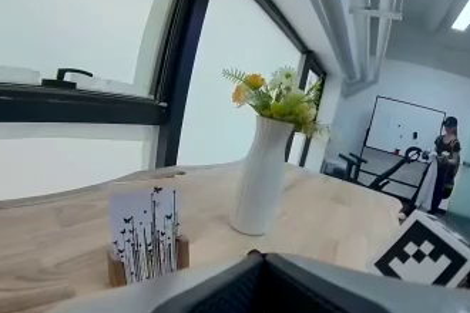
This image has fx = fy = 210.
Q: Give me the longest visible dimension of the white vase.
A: 0.2 metres.
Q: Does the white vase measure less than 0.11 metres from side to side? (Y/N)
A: Y.
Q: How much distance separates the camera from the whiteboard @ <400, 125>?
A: 2.8 metres.
